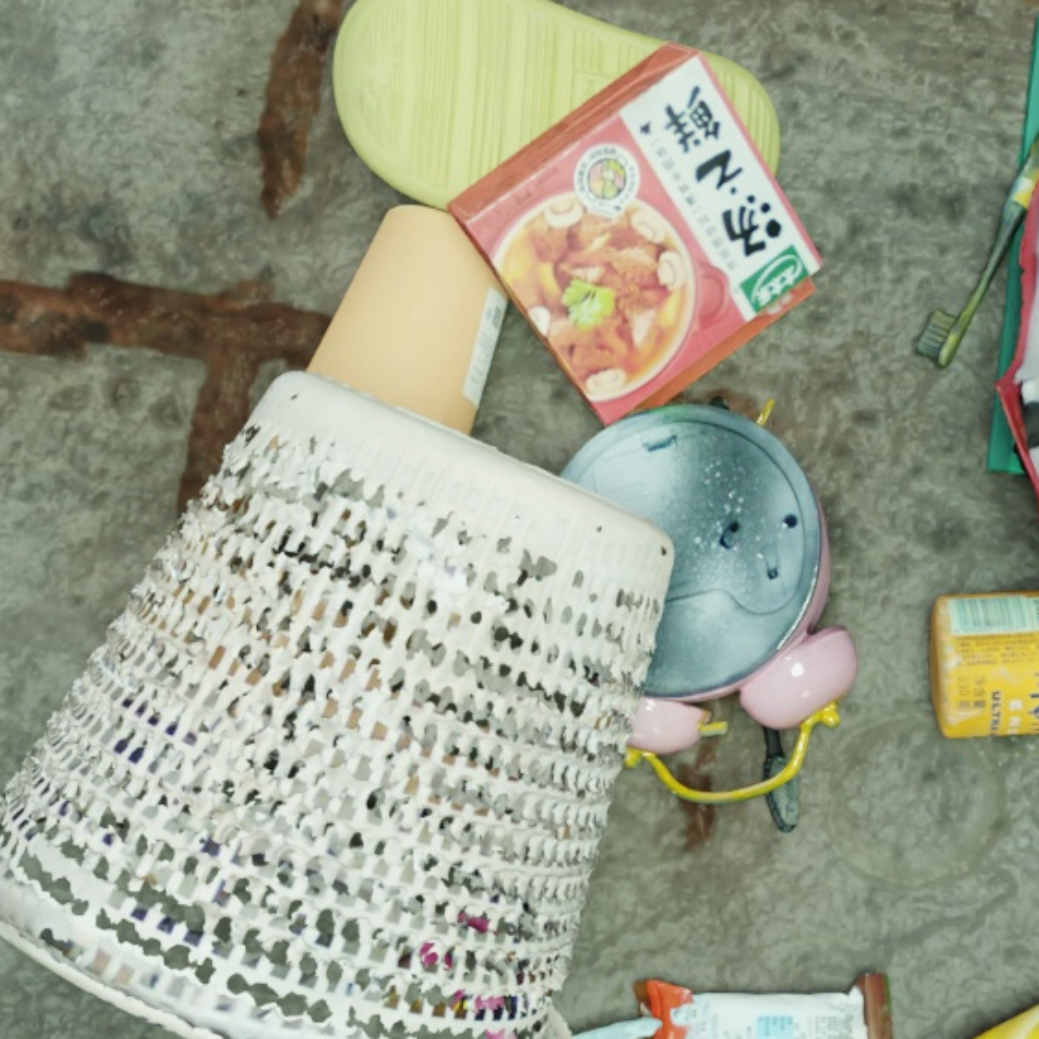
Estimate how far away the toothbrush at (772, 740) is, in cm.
71.2
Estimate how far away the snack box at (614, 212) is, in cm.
68.4
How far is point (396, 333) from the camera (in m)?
0.663
